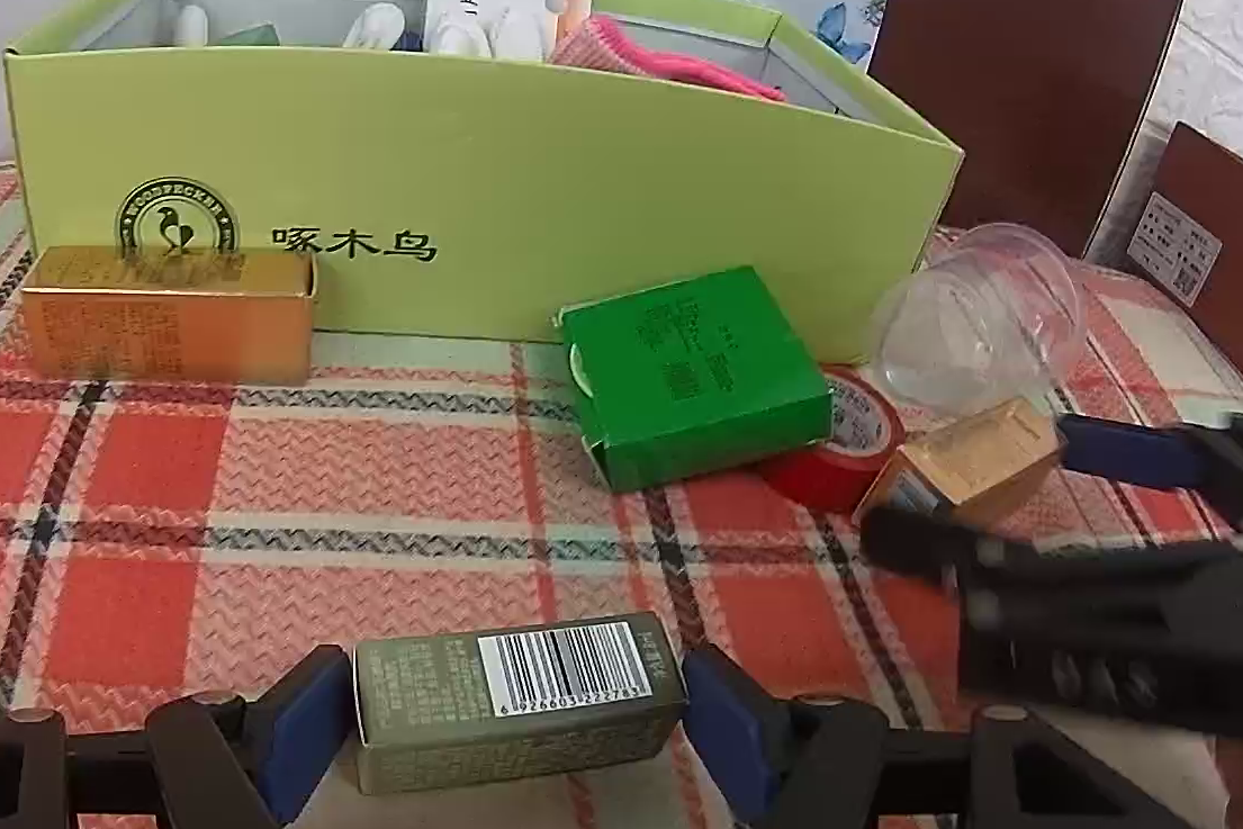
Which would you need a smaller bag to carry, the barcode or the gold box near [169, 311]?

The barcode

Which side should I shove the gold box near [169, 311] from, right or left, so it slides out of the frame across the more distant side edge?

Left

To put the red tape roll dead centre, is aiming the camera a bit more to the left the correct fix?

No

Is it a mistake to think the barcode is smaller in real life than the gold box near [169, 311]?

No

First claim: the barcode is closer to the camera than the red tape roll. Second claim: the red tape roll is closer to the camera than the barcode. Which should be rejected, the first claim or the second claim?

The second claim

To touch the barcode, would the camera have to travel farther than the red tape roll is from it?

No

